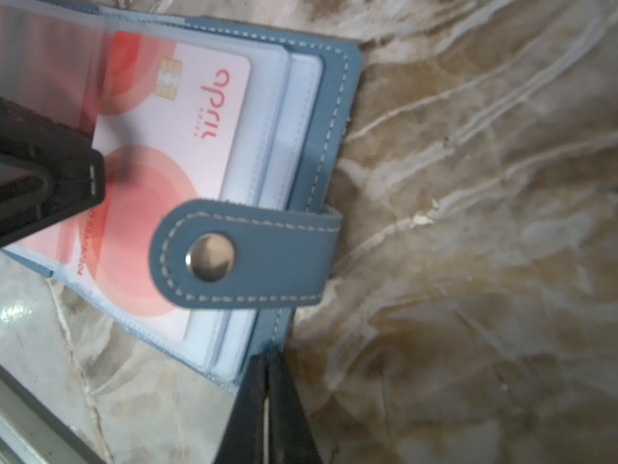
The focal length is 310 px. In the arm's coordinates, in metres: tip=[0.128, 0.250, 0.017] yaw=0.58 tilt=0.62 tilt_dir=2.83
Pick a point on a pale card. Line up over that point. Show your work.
Pale card: pixel (175, 130)
Going straight down, the gripper lands at: (269, 364)
Offset right in the image ≈ -0.024 m
Offset up in the image ≈ 0.069 m
Image right, in the arm's axes = (cos(yaw), sin(yaw)) = (cos(0.58), sin(0.58)) = (0.836, 0.548)
Image up, in the arm's axes = (-sin(yaw), cos(yaw)) = (-0.548, 0.836)
Move = offset right × image right + offset up × image up = -0.024 × (0.836, 0.548) + 0.069 × (-0.548, 0.836) = (-0.058, 0.045) m
Target = tip + move = (0.128, 0.250) + (-0.058, 0.045) = (0.070, 0.295) m
Length of the move = √((-0.058)² + 0.045²) = 0.073 m
Lined up to begin with (within 0.02 m)? 0.073 ≥ 0.02, so no
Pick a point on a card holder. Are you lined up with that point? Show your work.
Card holder: pixel (329, 120)
Going straight down, the gripper lands at: (269, 364)
Offset right in the image ≈ 0.021 m
Offset up in the image ≈ 0.069 m
Image right, in the arm's axes = (cos(yaw), sin(yaw)) = (cos(0.58), sin(0.58)) = (0.836, 0.548)
Image up, in the arm's axes = (-sin(yaw), cos(yaw)) = (-0.548, 0.836)
Move = offset right × image right + offset up × image up = 0.021 × (0.836, 0.548) + 0.069 × (-0.548, 0.836) = (-0.020, 0.069) m
Target = tip + move = (0.128, 0.250) + (-0.020, 0.069) = (0.108, 0.319) m
Length of the move = √((-0.020)² + 0.069²) = 0.072 m
Lined up (within 0.02 m)? 0.072 ≥ 0.02, so no
